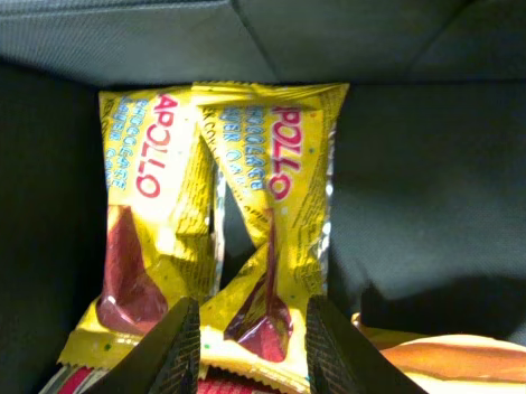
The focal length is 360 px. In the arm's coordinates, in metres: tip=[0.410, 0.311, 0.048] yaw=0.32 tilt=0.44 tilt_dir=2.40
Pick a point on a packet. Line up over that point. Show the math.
Packet: at (268, 124)
Spot straight below the gripper: (255, 311)
Gap right in the picture ≈ 0.001 m
Gap up in the picture ≈ 0.054 m
Picture right, in the arm's axes = (cos(yaw), sin(yaw)) = (cos(0.32), sin(0.32)) = (0.949, 0.315)
Picture up, in the arm's axes = (-sin(yaw), cos(yaw)) = (-0.315, 0.949)
Move = gap right × picture right + gap up × picture up = 0.001 × (0.949, 0.315) + 0.054 × (-0.315, 0.949) = (-0.016, 0.052) m
New position = tip + move = (0.410, 0.311) + (-0.016, 0.052) = (0.394, 0.363) m
Distance to move = √((-0.016)² + 0.052²) = 0.054 m
Already lined up (within 0.02 m)? 0.054 ≥ 0.02, so no
